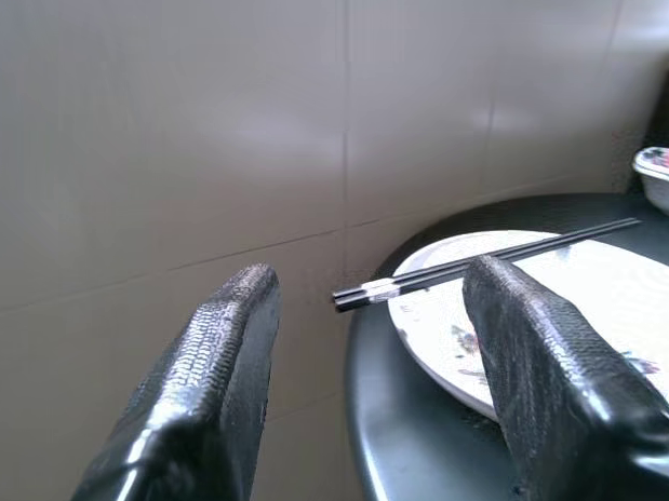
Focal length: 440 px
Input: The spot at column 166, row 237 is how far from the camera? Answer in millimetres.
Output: Roughly 383 mm.
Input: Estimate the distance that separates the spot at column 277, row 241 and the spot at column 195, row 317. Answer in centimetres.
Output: About 36.7 cm apart.
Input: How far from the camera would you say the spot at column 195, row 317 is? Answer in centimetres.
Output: I'd say 7.3 cm.
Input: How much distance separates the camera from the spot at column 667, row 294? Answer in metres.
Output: 0.310 m.
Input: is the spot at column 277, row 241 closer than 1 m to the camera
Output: yes
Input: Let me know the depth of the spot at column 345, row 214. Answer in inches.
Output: Estimated at 18.2 in.
